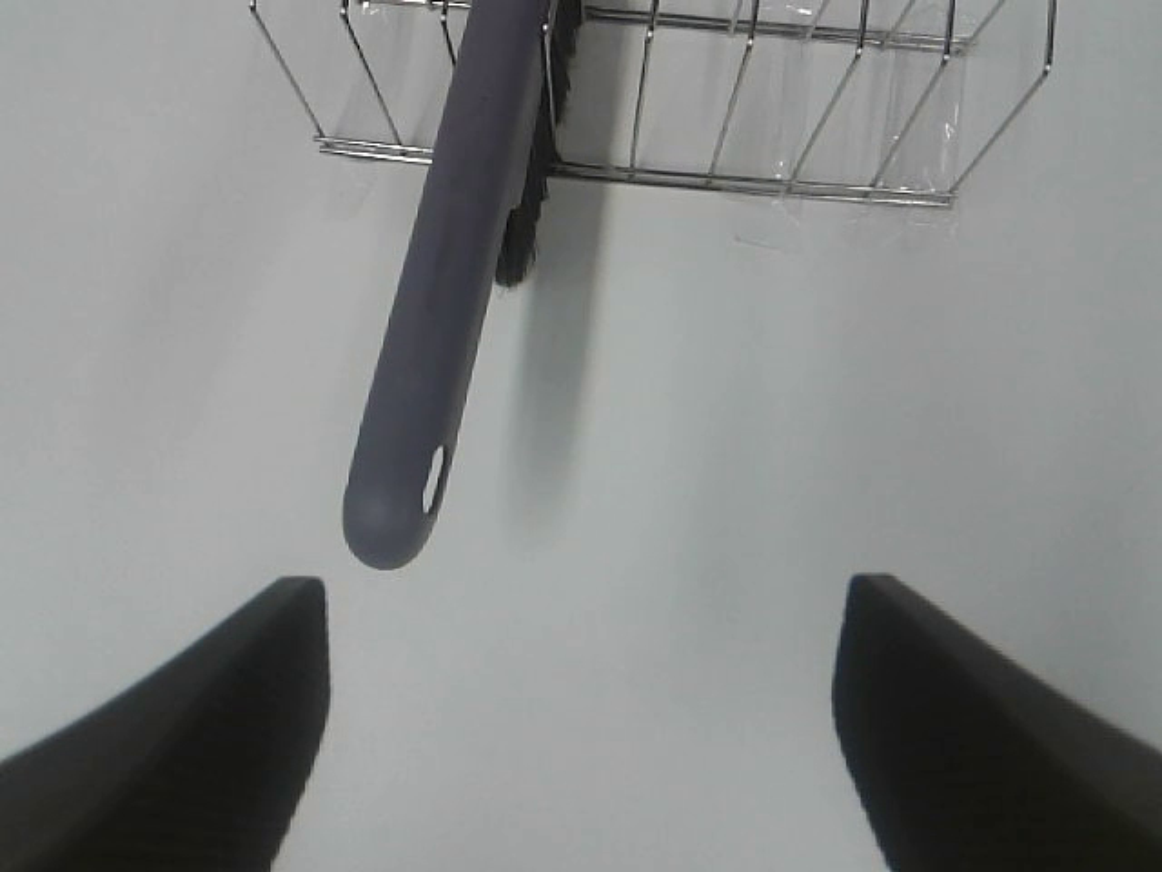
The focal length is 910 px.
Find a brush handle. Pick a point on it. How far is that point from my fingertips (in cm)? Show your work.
Where the fingertips would meet: pixel (582, 640), depth ≈ 12.0 cm
Brush handle: pixel (474, 186), depth ≈ 30.2 cm
Forward = object depth - fingertip depth = 30.2 - 12.0 = 18.2 cm
Right of the fingertips ≈ -3.5 cm
Down from the fingertips ≈ -10.3 cm
Total distance = √(forward² + right² + down²) = √(18.2² + (-3.5)² + (-10.3)²) = 21.2 cm
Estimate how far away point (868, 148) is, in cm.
43.0
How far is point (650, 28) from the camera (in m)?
0.435
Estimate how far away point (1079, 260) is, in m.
0.417
